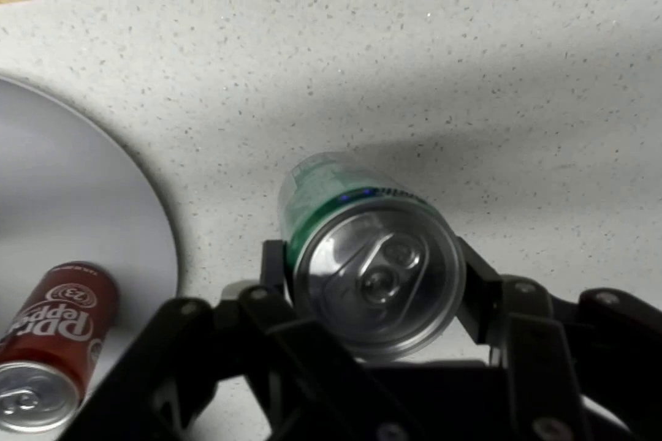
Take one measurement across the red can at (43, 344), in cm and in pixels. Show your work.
Real span ~ 5.6 cm
Edge pixels: (11, 323), (91, 376)
Span in the image = sqrt((91 - 11)**2 + (376 - 323)**2) = 96 px
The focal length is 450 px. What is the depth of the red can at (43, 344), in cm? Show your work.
Depth = focal length * real span / span in the image = 450 * 5.6 / 96 = 26.2 cm
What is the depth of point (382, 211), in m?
0.143
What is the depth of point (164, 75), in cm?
28.7
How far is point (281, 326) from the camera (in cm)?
10.0
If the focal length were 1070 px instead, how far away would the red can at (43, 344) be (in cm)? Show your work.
Depth = focal length * real span / span in the image = 1070 * 5.6 / 96 = 62.4 cm
